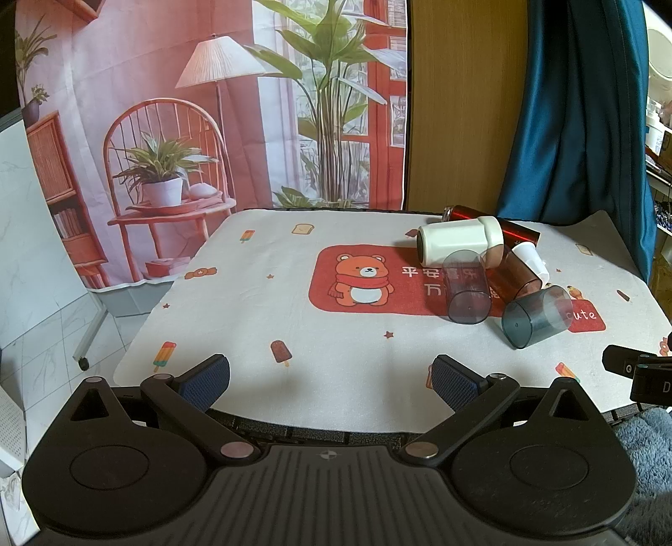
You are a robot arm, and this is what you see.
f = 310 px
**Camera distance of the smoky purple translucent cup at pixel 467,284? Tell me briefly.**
Roughly 37.8 cm from the viewpoint.

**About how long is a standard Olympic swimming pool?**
50 metres

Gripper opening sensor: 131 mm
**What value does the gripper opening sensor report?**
The gripper opening sensor reports 131 mm.

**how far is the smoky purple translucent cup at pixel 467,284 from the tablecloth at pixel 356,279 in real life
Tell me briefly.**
roughly 17.3 cm

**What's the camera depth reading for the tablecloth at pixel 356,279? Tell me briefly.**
48.6 cm from the camera.

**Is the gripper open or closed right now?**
The gripper is open, with a wide gap between its two fingers.

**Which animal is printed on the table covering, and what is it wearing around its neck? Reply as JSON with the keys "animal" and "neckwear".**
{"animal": "bear", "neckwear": "scarf"}

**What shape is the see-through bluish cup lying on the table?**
Cylindrical, like a tube

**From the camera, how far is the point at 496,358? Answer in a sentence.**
It's roughly 35.0 cm from the lens.

